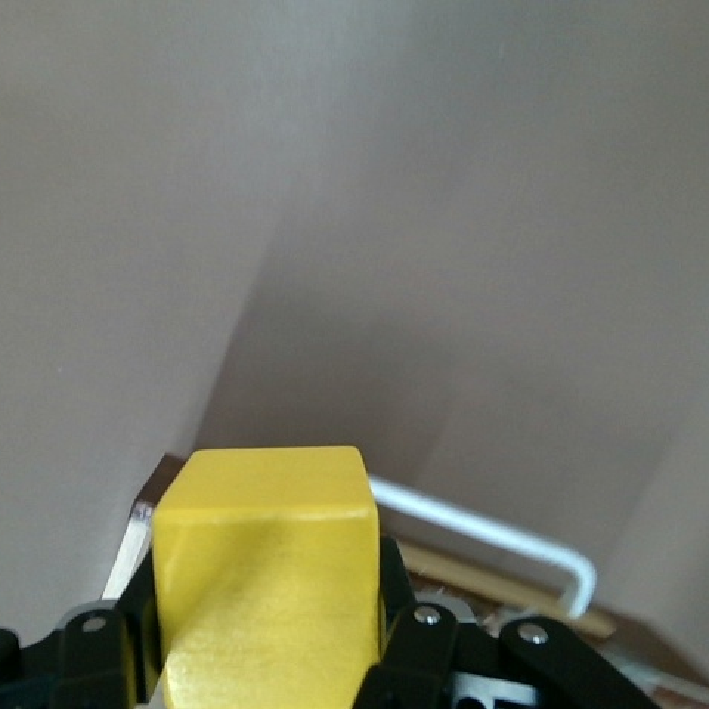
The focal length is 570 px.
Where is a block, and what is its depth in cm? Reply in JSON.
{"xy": [265, 531], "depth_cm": 12.4}
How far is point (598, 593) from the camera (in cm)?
47.6
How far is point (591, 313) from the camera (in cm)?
43.0
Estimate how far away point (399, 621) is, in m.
0.114
